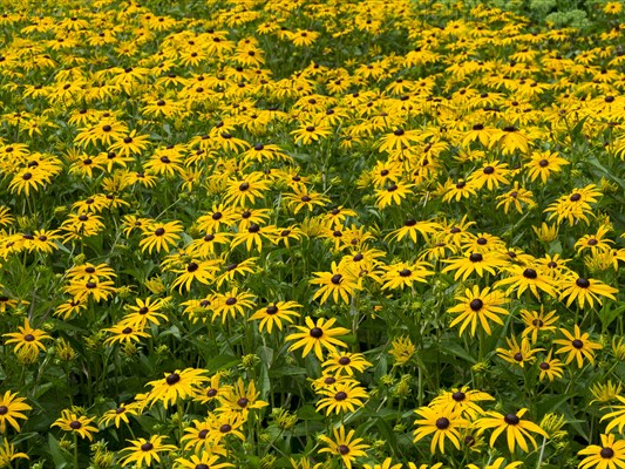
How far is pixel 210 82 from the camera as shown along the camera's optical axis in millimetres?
7116

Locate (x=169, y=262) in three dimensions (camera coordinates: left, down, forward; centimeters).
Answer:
(72, 14, 458)

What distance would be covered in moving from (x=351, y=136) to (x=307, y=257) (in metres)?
1.69

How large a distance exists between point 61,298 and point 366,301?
149 cm

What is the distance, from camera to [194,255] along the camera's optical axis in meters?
4.44

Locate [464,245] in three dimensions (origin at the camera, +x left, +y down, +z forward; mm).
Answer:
(-715, 52, 4279)

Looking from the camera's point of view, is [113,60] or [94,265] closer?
[94,265]

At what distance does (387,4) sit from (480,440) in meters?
7.79

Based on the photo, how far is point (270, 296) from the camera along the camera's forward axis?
4.35 metres

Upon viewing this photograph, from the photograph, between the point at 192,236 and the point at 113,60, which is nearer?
the point at 192,236

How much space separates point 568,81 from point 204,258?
455 cm

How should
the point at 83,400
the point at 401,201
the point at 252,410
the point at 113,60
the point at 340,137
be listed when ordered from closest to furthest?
the point at 252,410, the point at 83,400, the point at 401,201, the point at 340,137, the point at 113,60

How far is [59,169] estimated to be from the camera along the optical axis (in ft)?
18.3

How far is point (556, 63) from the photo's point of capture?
8188 mm

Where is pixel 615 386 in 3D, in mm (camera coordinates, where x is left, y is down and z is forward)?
(-1229, 617, 3708)

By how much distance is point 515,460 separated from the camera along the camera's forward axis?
3101mm

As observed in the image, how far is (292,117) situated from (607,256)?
2.97 metres

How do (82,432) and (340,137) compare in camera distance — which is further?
(340,137)

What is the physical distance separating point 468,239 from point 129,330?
5.34 feet

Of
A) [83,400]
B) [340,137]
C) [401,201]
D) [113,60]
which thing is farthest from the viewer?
[113,60]

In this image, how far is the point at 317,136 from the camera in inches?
235

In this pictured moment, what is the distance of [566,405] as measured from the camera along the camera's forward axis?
3671 millimetres

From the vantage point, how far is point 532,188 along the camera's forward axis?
17.6 feet
